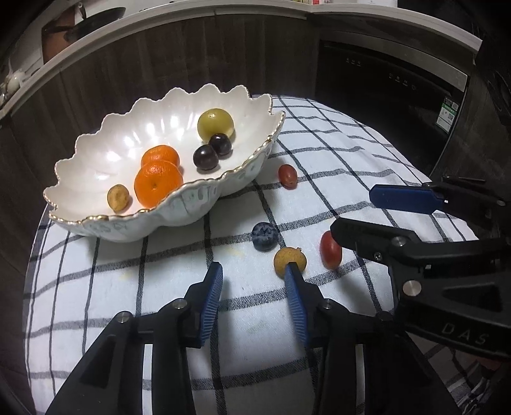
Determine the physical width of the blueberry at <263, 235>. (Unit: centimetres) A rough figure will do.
About 2 centimetres.
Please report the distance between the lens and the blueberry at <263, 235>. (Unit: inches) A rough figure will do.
About 6 inches.
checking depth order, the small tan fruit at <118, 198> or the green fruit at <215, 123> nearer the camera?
The small tan fruit.
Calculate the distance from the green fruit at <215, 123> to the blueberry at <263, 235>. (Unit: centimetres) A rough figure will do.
About 15 centimetres.
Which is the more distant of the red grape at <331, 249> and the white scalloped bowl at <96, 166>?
The white scalloped bowl.
